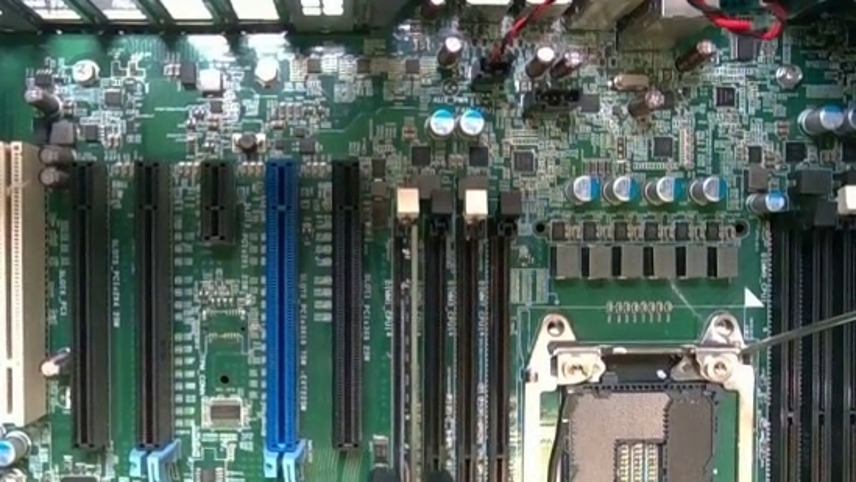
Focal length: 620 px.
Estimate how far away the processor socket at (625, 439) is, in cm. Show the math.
Actual span: about 7.8 cm
Opposite edges: (523, 439), (755, 439)
Span in pixels = 755 - 523 = 232 px
Depth = focal length * actual span / span in pixels = 620 * 7.8 / 232 = 20.8 cm
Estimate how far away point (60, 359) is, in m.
0.190
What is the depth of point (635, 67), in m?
0.200
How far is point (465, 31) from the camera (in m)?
0.198
